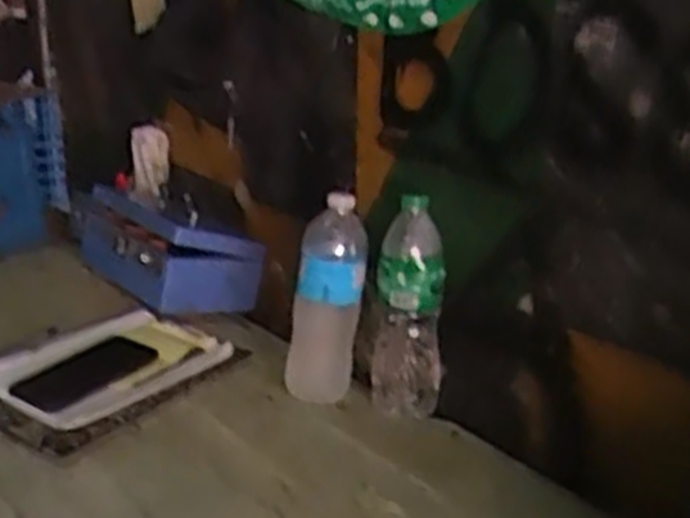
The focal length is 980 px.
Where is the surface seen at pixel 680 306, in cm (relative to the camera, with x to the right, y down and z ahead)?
(31.7, 4.5, 91.1)

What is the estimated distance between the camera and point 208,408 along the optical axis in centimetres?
116.3

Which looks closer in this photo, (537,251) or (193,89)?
(537,251)

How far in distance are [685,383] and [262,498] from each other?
1.416 ft

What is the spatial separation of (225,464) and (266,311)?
43.1cm

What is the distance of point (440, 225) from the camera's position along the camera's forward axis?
1167 millimetres

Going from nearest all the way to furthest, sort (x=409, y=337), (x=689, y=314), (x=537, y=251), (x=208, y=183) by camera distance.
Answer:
1. (x=689, y=314)
2. (x=537, y=251)
3. (x=409, y=337)
4. (x=208, y=183)

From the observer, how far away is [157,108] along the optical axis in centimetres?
156.5

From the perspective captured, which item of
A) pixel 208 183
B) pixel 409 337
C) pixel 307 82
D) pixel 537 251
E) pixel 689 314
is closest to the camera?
pixel 689 314

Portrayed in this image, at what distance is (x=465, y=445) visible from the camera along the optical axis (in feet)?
3.542

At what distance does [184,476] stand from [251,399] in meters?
0.169

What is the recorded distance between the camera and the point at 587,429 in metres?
1.045

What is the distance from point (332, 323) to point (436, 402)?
167mm

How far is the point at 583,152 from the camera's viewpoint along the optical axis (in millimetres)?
978

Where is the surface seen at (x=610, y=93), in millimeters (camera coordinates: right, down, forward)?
(248, -155, 903)

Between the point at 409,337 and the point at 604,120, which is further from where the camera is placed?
the point at 409,337

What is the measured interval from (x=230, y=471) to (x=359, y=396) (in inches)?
8.71

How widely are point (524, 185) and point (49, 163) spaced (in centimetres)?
193.1

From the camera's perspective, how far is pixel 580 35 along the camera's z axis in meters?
0.944

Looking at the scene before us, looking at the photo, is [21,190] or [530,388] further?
[21,190]

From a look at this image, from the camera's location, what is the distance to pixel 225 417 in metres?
1.142

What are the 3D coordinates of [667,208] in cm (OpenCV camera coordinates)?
(30.9, -4.8, 92.4)

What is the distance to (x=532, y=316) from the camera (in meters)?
1.061
